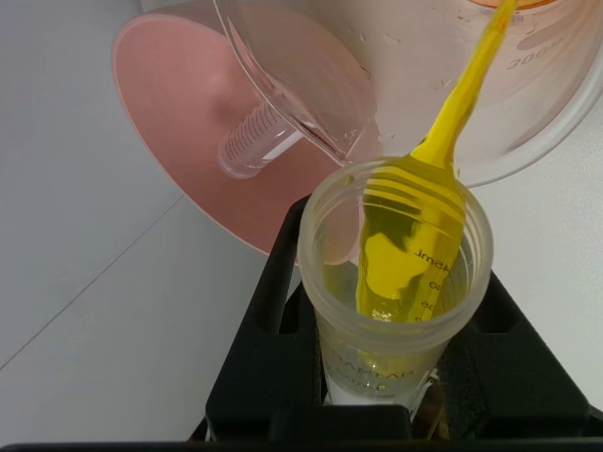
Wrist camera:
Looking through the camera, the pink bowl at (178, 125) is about 10.0 in away.
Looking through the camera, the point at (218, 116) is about 10.4 in away.
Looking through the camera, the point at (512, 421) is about 2.4 in away.
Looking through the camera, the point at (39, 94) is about 10.0 in away.
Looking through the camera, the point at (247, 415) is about 2.6 in away.
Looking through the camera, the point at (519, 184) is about 8.2 in away.
